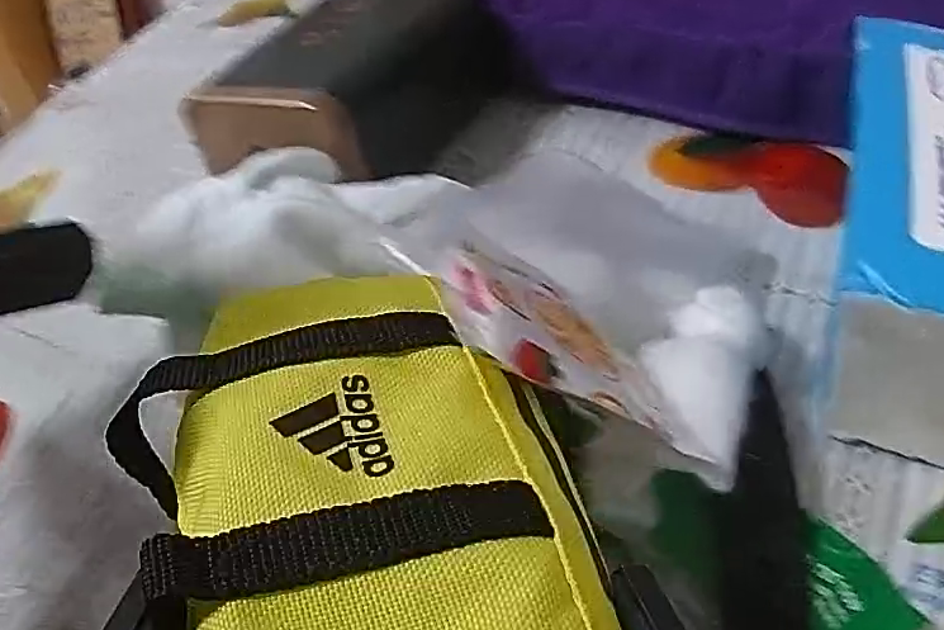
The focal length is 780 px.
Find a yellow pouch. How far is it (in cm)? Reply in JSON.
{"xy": [383, 564], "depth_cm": 10.1}
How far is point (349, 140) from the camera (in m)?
0.27
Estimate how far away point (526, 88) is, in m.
0.34
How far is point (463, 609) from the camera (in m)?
0.10
